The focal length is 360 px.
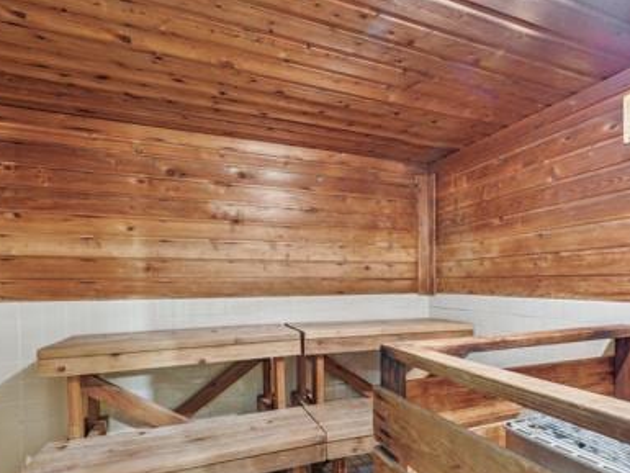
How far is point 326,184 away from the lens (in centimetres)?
276

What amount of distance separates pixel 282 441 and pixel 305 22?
1.78m

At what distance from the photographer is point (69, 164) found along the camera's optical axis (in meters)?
2.19

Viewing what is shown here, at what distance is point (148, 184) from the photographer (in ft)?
7.67

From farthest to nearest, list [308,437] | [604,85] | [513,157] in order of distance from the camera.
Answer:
[513,157] > [604,85] > [308,437]

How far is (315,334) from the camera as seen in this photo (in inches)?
82.4

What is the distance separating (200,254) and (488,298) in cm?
200

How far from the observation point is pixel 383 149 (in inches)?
110

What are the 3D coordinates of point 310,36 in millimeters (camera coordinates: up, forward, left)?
(808, 1564, 24)

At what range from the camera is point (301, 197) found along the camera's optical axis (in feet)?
8.84

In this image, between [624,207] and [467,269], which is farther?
[467,269]

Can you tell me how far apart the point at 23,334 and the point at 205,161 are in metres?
1.49

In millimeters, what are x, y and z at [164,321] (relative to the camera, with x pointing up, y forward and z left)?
(-564, 2311, 985)

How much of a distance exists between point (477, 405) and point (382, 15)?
1602mm

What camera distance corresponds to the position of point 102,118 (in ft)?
7.34

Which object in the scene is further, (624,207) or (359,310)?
(359,310)

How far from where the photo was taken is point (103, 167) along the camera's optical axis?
225 centimetres

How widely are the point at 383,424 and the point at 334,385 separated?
5.50 feet

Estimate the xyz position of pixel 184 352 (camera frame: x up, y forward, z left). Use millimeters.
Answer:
(-623, 1868, 698)

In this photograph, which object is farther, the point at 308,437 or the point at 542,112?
the point at 542,112

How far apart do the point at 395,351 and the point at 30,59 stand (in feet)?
6.43

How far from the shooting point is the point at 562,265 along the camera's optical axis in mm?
2080

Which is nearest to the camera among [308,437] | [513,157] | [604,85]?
[308,437]
